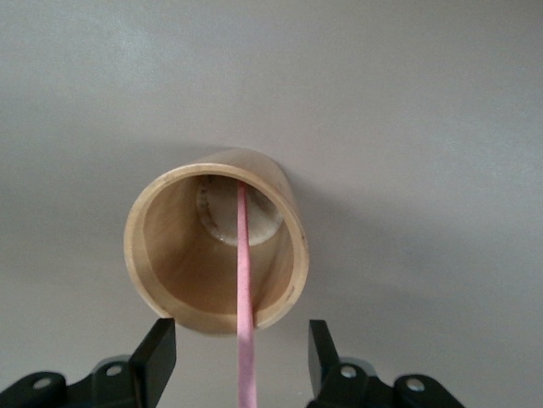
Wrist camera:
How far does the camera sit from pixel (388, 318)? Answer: approximately 293 millimetres
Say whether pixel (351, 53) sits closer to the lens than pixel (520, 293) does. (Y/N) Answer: Y
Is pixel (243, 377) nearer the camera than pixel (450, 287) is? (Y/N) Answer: Y
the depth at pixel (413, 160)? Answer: approximately 266 millimetres
